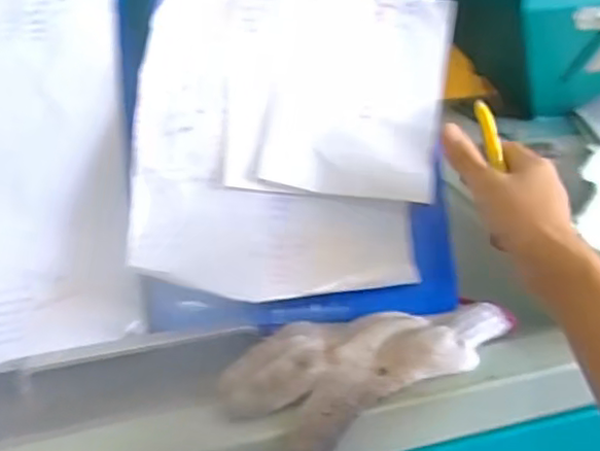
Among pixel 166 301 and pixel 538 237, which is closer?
pixel 538 237

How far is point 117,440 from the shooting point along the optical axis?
0.400 meters

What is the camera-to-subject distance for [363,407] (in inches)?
16.49

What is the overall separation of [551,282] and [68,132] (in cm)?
35.8

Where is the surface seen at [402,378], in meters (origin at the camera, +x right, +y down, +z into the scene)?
(0.066, 0.098, 0.436)

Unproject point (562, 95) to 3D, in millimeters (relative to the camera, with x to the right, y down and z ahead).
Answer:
(335, -167, 850)

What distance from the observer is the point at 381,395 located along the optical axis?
426 millimetres

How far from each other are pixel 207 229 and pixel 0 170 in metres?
0.163

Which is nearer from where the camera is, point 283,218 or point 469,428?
point 469,428

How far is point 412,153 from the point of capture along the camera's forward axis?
50.6 cm

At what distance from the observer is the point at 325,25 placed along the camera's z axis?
54.7 cm

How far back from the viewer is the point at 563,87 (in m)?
0.833

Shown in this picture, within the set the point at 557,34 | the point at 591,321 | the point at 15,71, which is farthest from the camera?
the point at 557,34

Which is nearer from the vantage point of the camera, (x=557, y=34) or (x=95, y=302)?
(x=95, y=302)

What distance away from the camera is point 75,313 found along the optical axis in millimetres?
477

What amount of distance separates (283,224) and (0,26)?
25.7 cm

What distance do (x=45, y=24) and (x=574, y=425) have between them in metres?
0.478

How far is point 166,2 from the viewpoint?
1.718ft

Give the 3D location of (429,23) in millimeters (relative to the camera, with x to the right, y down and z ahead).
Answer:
(109, -170, 553)

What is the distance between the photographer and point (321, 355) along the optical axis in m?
0.429

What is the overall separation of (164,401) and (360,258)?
0.557ft

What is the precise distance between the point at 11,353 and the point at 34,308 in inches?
1.62

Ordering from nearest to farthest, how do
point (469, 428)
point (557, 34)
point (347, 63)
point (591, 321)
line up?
point (591, 321)
point (469, 428)
point (347, 63)
point (557, 34)
